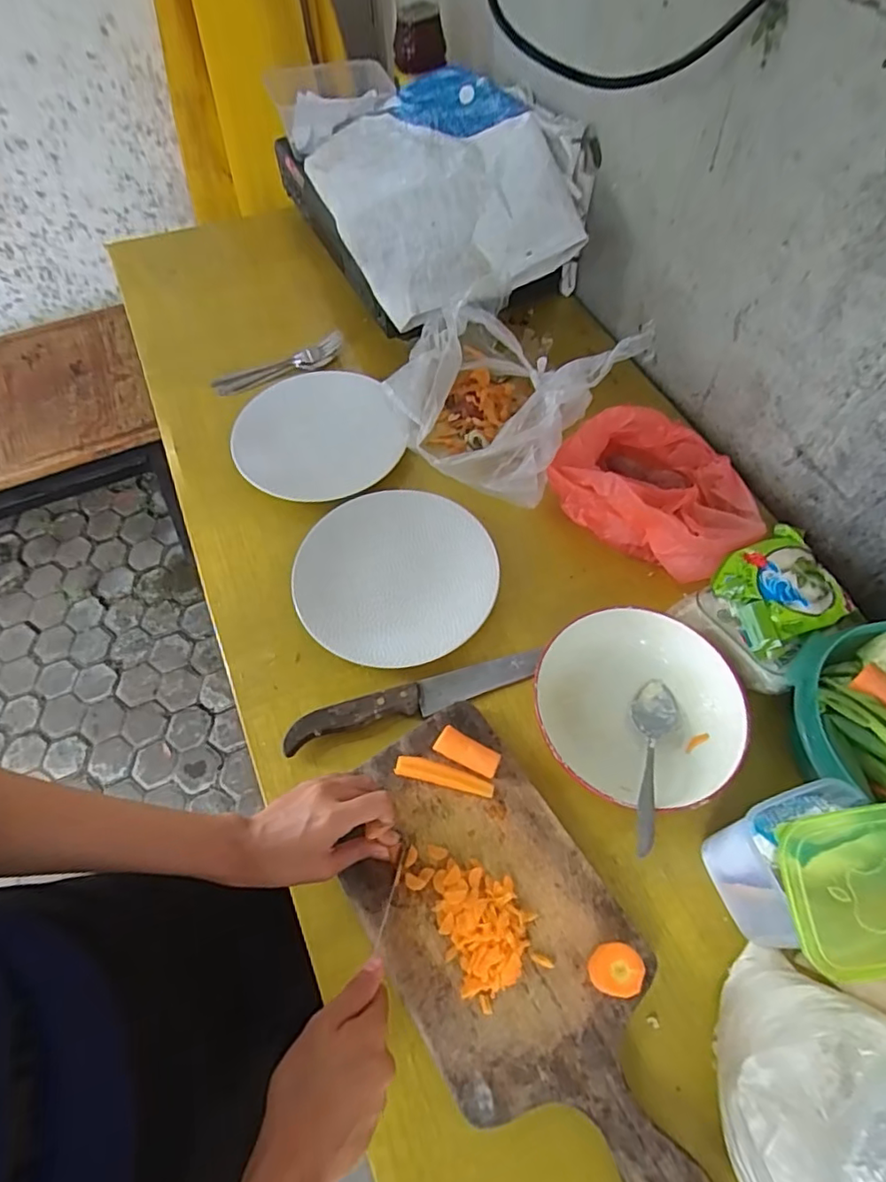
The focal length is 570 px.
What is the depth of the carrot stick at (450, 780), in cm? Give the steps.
Opposite edges: (395, 763), (494, 788)
Real size ≈ 8.5 cm
Size in pixels = sqrt((494 - 395)^2 + (788 - 763)^2) = 102 px
Distance = focal length * real size / size in pixels = 570 * 8.5 / 102 = 47.5 cm
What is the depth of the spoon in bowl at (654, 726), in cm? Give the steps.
Opposite edges: (642, 687), (650, 852)
Real size ≈ 13.5 cm
Size in pixels = sqrt((650 - 642)^2 + (852 - 687)^2) = 165 px
Distance = focal length * real size / size in pixels = 570 * 13.5 / 165 = 46.6 cm
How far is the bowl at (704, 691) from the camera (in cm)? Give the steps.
Opposite edges: (535, 709), (748, 709)
Real size ≈ 18.7 cm
Size in pixels = 748 - 535 = 213 px
Distance = focal length * real size / size in pixels = 570 * 18.7 / 213 = 50.0 cm
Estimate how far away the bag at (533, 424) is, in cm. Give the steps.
Opposite edges: (648, 325), (518, 506)
Real size ≈ 24.8 cm
Size in pixels = sqrt((648 - 518)^2 + (506 - 325)^2) = 223 px
Distance = focal length * real size / size in pixels = 570 * 24.8 / 223 = 63.4 cm
